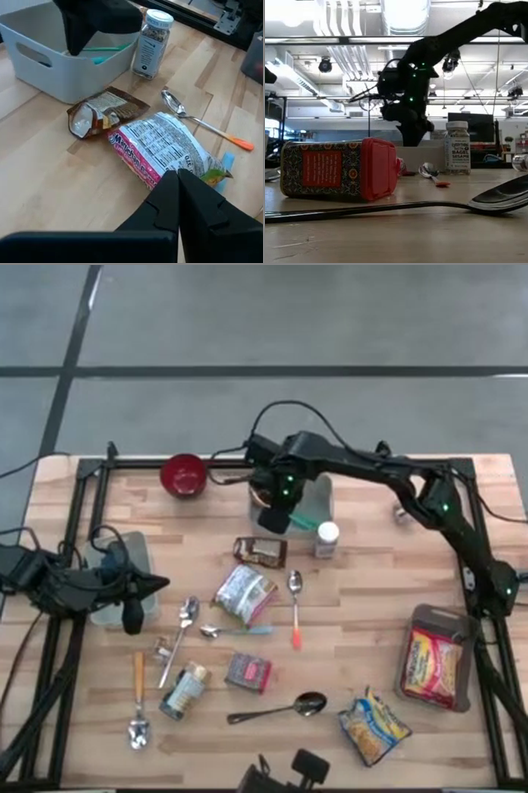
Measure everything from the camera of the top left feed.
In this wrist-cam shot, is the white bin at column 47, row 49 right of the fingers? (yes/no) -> No
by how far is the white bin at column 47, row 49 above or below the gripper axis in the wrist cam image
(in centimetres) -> Offset is 5.6 cm up.
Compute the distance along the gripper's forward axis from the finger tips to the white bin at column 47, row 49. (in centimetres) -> I'd say 21.3 cm.
